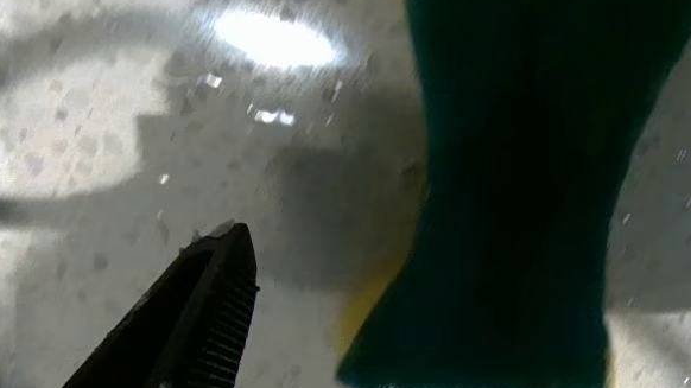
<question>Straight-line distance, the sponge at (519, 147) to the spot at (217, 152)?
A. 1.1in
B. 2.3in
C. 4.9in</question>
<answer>B.</answer>
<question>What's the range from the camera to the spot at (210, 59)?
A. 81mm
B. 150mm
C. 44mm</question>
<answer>B.</answer>
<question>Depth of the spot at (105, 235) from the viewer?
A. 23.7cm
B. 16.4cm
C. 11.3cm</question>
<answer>B.</answer>
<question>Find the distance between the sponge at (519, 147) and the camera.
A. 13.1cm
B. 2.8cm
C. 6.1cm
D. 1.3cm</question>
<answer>A.</answer>
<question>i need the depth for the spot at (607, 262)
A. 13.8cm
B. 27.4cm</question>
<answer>A.</answer>
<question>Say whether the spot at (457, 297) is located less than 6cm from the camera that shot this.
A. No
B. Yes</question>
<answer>A.</answer>
